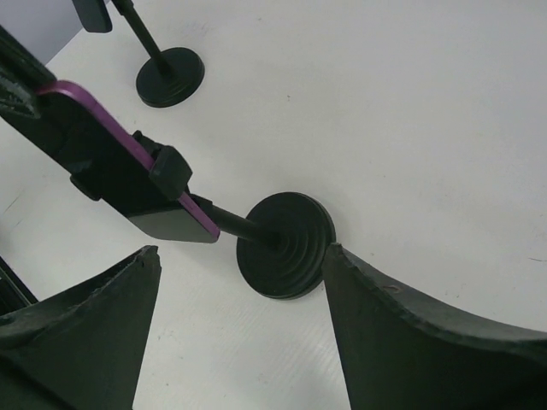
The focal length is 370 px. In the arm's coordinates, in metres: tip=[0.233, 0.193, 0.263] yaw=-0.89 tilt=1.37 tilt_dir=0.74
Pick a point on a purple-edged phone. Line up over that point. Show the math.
Purple-edged phone: pixel (79, 134)
Spot straight below the gripper: (317, 339)
Error right in the image ~ -0.083 m
Error up in the image ~ 0.067 m
Image right, in the arm's axes = (cos(yaw), sin(yaw)) = (cos(-0.89), sin(-0.89)) = (0.629, -0.777)
Image up, in the arm's axes = (-sin(yaw), cos(yaw)) = (0.777, 0.629)
Move = error right * image right + error up * image up = -0.083 * (0.629, -0.777) + 0.067 * (0.777, 0.629) = (0.000, 0.107) m
Goal = tip + move = (0.233, 0.193) + (0.000, 0.107) = (0.233, 0.300) m
Length of the move = sqrt(0.000**2 + 0.107**2) = 0.107 m
Lined up before the move (within 0.02 m)? 0.107 >= 0.02, so no
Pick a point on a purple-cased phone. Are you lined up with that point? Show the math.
Purple-cased phone: pixel (61, 87)
Spot straight below the gripper: (317, 339)
Error right in the image ~ -0.074 m
Error up in the image ~ 0.071 m
Image right, in the arm's axes = (cos(yaw), sin(yaw)) = (cos(-0.89), sin(-0.89)) = (0.629, -0.777)
Image up, in the arm's axes = (-sin(yaw), cos(yaw)) = (0.777, 0.629)
Move = error right * image right + error up * image up = -0.074 * (0.629, -0.777) + 0.071 * (0.777, 0.629) = (0.009, 0.102) m
Goal = tip + move = (0.233, 0.193) + (0.009, 0.102) = (0.242, 0.295) m
Length of the move = sqrt(0.009**2 + 0.102**2) = 0.102 m
Lined up (within 0.02 m)? 0.102 >= 0.02, so no
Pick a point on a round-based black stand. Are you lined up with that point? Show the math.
Round-based black stand: pixel (285, 232)
Spot straight below the gripper: (317, 339)
Error right in the image ~ -0.023 m
Error up in the image ~ 0.106 m
Image right, in the arm's axes = (cos(yaw), sin(yaw)) = (cos(-0.89), sin(-0.89)) = (0.629, -0.777)
Image up, in the arm's axes = (-sin(yaw), cos(yaw)) = (0.777, 0.629)
Move = error right * image right + error up * image up = -0.023 * (0.629, -0.777) + 0.106 * (0.777, 0.629) = (0.068, 0.085) m
Goal = tip + move = (0.233, 0.193) + (0.068, 0.085) = (0.301, 0.278) m
Length of the move = sqrt(0.068**2 + 0.085**2) = 0.109 m
Lined up (within 0.02 m)? 0.109 >= 0.02, so no
